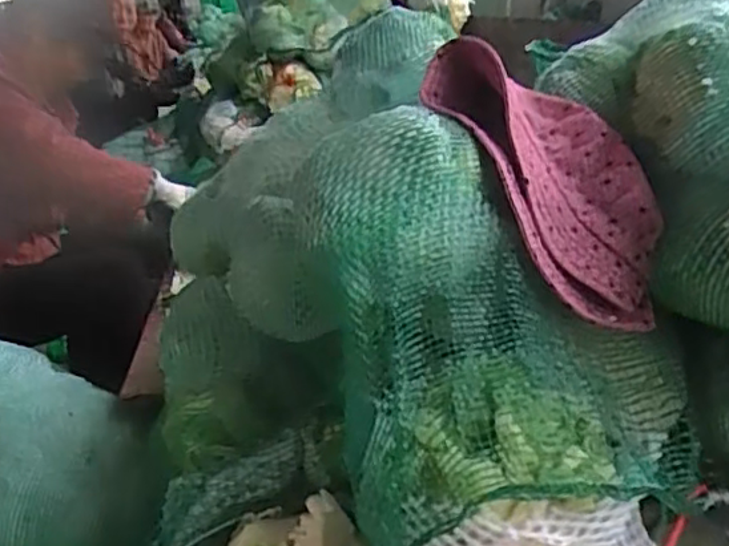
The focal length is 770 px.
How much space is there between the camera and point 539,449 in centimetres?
59.5

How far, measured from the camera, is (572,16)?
2437 millimetres

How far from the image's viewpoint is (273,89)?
2653 millimetres

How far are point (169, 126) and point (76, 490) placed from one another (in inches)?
77.60

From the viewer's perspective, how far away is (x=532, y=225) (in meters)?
0.693

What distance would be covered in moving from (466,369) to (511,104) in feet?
0.921

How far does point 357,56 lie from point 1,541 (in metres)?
0.833

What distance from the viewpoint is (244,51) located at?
8.452 ft

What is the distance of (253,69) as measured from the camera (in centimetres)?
253.9

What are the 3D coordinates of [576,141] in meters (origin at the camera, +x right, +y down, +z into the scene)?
(0.209, -0.130, 0.771)

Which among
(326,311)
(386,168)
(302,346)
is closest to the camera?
(386,168)

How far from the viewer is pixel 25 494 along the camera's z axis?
3.370 ft

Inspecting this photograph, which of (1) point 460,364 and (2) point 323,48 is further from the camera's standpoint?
(2) point 323,48

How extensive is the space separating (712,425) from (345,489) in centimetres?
36.7

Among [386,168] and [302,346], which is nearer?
[386,168]

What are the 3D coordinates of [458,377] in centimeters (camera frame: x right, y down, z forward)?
(7.6, 8.5, 63.1)

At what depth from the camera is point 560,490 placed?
0.560m

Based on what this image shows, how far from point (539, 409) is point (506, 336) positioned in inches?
2.65

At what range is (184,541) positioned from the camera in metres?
0.791

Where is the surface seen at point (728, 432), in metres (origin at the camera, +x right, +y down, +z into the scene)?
(0.353, 0.155, 0.767)

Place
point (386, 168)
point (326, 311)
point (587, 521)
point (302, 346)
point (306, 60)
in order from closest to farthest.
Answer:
point (587, 521) < point (386, 168) < point (326, 311) < point (302, 346) < point (306, 60)

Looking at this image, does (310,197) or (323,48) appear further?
(323,48)

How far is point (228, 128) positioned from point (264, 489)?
76.09 inches
